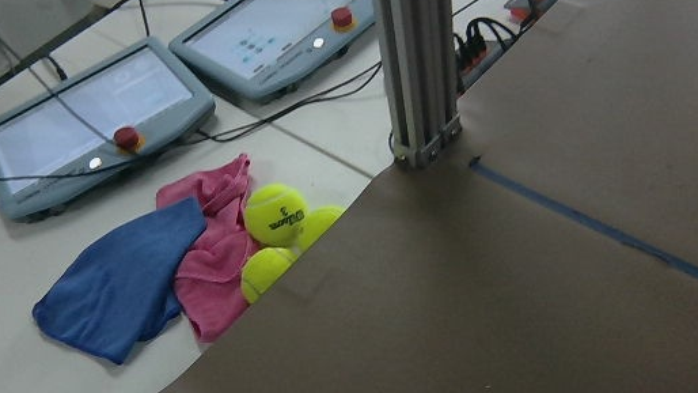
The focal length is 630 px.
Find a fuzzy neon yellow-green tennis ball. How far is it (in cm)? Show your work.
Location: (274, 211)
Opposite edges: (263, 242), (285, 185)
Size in pixels = √((285 − 263)² + (242 − 185)²) = 61 px
Real size ≈ 6.5 cm
Distance = focal length × real size ÷ size in pixels = 630 × 6.5 ÷ 61 = 67.1 cm
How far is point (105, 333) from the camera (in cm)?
65.1
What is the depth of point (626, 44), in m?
0.644
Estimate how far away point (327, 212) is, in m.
0.624
